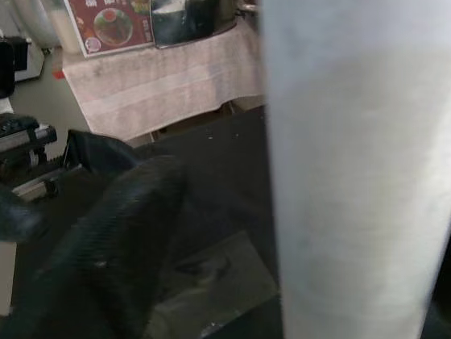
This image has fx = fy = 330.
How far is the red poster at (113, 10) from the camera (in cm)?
64.3
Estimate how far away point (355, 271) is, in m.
0.064
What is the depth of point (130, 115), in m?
0.754
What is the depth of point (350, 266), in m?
0.064
